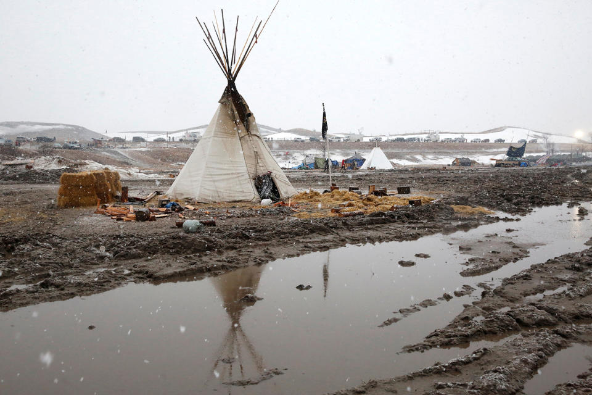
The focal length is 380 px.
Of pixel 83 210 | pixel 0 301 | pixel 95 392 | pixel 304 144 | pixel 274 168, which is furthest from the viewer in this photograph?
pixel 304 144

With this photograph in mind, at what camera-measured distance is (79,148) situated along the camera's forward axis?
40125mm

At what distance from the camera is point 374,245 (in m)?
6.39

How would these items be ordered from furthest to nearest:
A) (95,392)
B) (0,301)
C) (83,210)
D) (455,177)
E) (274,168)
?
(455,177) → (274,168) → (83,210) → (0,301) → (95,392)

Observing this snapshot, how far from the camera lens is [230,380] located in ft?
8.77

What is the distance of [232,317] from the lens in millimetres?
3691

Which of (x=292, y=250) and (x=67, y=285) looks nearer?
(x=67, y=285)

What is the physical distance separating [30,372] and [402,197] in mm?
10117

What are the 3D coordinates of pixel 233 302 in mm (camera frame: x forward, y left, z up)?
(4051, 661, -1104)

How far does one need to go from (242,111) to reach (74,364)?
967 centimetres

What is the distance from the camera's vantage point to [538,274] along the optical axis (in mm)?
4707

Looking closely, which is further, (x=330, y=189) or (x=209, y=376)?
(x=330, y=189)

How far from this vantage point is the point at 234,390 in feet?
8.39

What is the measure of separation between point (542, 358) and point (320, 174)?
23.7m

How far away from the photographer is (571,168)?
1341 inches

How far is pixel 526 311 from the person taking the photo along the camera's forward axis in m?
3.57

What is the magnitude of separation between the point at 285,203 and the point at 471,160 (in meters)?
46.6

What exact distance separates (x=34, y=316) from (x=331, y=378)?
9.47ft

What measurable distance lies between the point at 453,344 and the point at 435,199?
8.92m

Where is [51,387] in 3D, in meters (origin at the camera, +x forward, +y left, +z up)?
(2.61, 1.67, -1.29)

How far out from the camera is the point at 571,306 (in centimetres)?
370

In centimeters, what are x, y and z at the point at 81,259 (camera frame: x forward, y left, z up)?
(513, 287, -83)

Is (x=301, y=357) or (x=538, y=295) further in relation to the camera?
(x=538, y=295)
